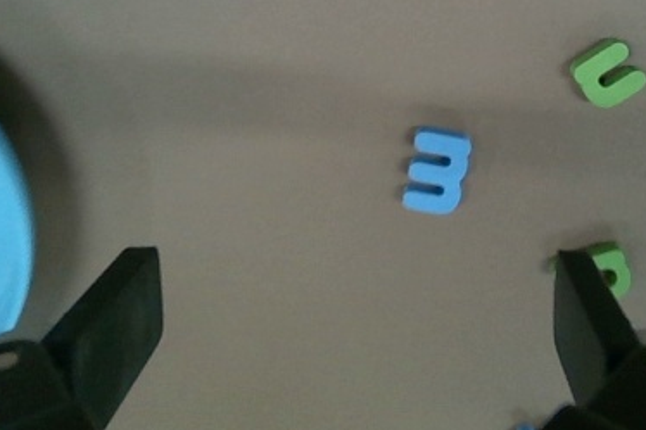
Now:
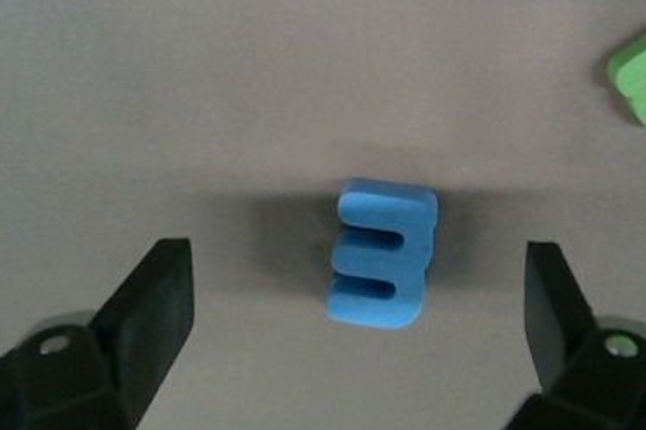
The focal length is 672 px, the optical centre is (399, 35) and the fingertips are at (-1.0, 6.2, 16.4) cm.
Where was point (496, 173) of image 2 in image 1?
[504, 125]
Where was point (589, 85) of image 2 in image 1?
[559, 76]
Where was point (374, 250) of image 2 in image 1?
[434, 166]
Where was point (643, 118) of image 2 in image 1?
[588, 96]
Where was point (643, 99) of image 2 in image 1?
[588, 85]
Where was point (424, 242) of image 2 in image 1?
[462, 163]
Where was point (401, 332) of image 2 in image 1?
[446, 216]
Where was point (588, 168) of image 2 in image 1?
[557, 125]
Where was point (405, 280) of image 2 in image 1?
[450, 185]
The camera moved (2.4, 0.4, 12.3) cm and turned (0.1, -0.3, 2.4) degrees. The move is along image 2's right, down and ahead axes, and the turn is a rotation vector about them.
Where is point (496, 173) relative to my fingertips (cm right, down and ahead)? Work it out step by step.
In image 1: (504, 125)
Lens distortion: small
Corrected for the turn = (504, 125) rotated by (-0.1, 0.3, -2.4) degrees = (511, 122)
Shift in y = 122 − 173 = -51 px
Pixels from centre = 122 − 35 = 87 px
Depth = (focal length × move down − pixels from centre × move ahead) ÷ shift = (672 × 0.4 − 87 × 12.3) ÷ (-51) = (268.8 − 1070.1) ÷ (-51) = -801.3 ÷ (-51) = 15.7 cm
Right of the camera = (x − centre x) × depth ÷ focal length = (496 − 399) × 15.7 ÷ 672 = 2.3 cm
Down from the camera = (y − centre y) × depth ÷ focal length = (173 − 35) × 15.7 ÷ 672 = 3.2 cm
Offset = (right, down, depth) − fingertips = (2.3, 3.2, 15.7) − (-1.0, 6.2, 16.4) = (3.3, -3.0, -0.7) cm
Between the fingers? no
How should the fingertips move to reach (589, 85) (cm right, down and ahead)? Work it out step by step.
In image 1: (559, 76)
Lens distortion: small
Corrected for the turn = (559, 76) rotated by (-0.1, 0.3, -2.4) degrees = (564, 70)
Shift in x = 564 − 589 = -25 px
Pixels from centre = 564 − 399 = 165 px
Depth = (focal length × move right − pixels from centre × move ahead) ÷ shift = (672 × 2.4 − 165 × 12.3) ÷ (-25) = (1612.8 − 2029.5) ÷ (-25) = -416.7 ÷ (-25) = 16.7 cm
Right of the camera = (x − centre x) × depth ÷ focal length = (589 − 399) × 16.7 ÷ 672 = 4.7 cm
Down from the camera = (y − centre y) × depth ÷ focal length = (85 − 35) × 16.7 ÷ 672 = 1.2 cm
Offset = (right, down, depth) − fingertips = (4.7, 1.2, 16.7) − (-1.0, 6.2, 16.4) = (5.7, -5.0, 0.3) cm
Between the fingers? no
